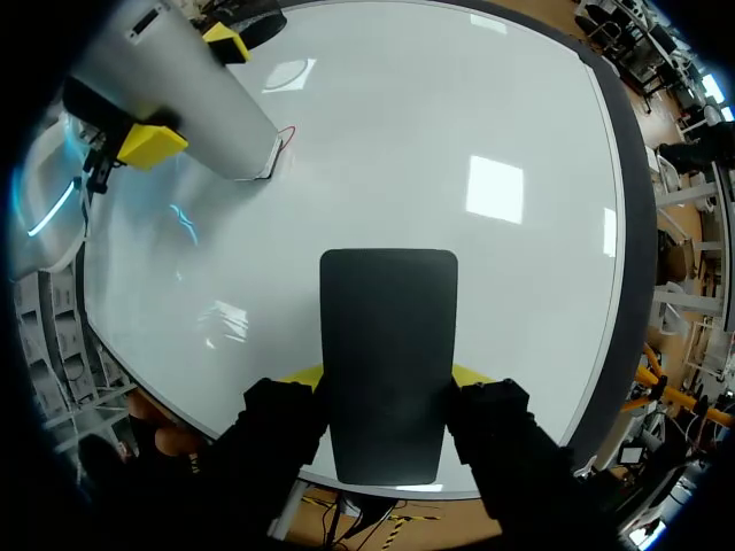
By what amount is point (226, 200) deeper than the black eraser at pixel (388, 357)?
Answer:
9 centimeters
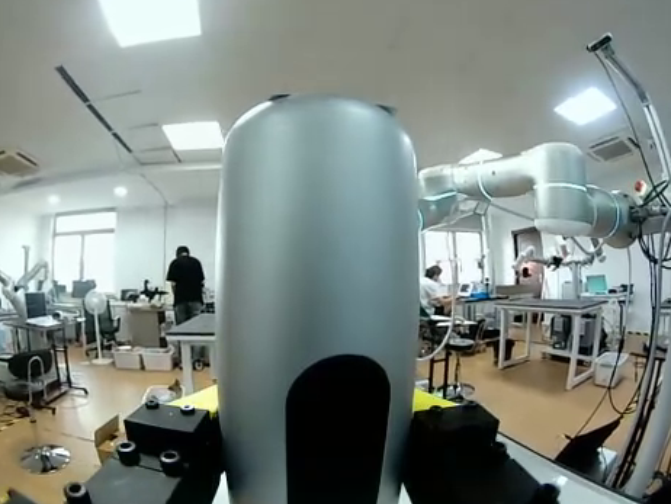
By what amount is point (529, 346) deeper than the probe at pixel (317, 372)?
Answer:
306 centimeters
